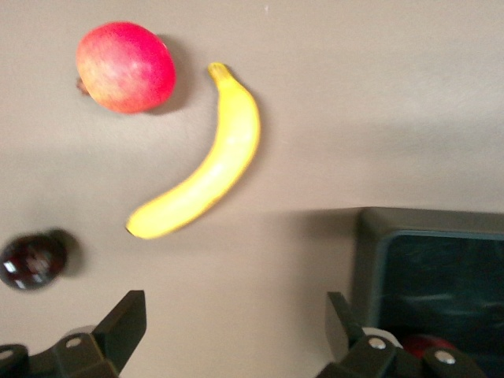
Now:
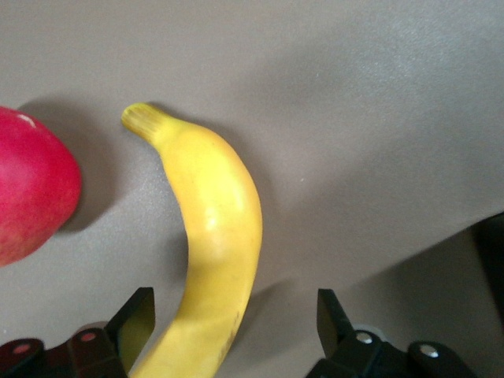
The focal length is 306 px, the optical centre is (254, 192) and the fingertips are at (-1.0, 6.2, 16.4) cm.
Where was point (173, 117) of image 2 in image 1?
[234, 79]
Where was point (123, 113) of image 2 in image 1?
[210, 64]
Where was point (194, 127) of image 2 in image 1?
[243, 89]
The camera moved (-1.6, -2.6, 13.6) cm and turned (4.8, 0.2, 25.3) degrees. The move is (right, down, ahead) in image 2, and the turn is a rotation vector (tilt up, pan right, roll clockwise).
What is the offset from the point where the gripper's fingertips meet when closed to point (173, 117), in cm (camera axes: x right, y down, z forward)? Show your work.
Same point in image 1: (234, 79)
Lens distortion: small
Corrected for the turn = (234, 79) rotated by (-4.8, -0.2, -25.3) degrees = (194, 125)
Shift in x = 194 - 173 = 21 px
Pixels from centre = 194 - 254 = -60 px
Depth = (focal length * move right - pixels from centre * move ahead) / shift = (306 * (-1.6) - (-60) * 13.6) / 21 = (-489.6 - (-816)) / 21 = 326.4 / 21 = 15.5 cm
Right of the camera = (x - centre x) * depth / focal length = (173 - 254) * 15.5 / 306 = -4.1 cm
Down from the camera = (y - centre y) * depth / focal length = (117 - 192) * 15.5 / 306 = -3.8 cm
Offset = (right, down, depth) - fingertips = (-4.1, -3.8, 15.5) - (-1.0, 6.2, 16.4) = (-3.1, -10.0, -0.9) cm
Would closing now pinch that exact spot? no
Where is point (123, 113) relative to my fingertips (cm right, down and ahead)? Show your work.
Same point in image 1: (210, 64)
Lens distortion: small
Corrected for the turn = (210, 64) rotated by (-4.8, -0.2, -25.3) degrees = (166, 122)
Shift in x = 166 - 123 = 43 px
Pixels from centre = 166 - 254 = -88 px
Depth = (focal length * move right - pixels from centre * move ahead) / shift = (306 * (-1.6) - (-88) * 13.6) / 43 = (-489.6 - (-1196.8)) / 43 = 707.2 / 43 = 16.4 cm
Right of the camera = (x - centre x) * depth / focal length = (123 - 254) * 16.4 / 306 = -7.0 cm
Down from the camera = (y - centre y) * depth / focal length = (113 - 192) * 16.4 / 306 = -4.2 cm
Offset = (right, down, depth) - fingertips = (-7.0, -4.2, 16.4) - (-1.0, 6.2, 16.4) = (-6.0, -10.4, 0.0) cm
Would closing now pinch that exact spot? no
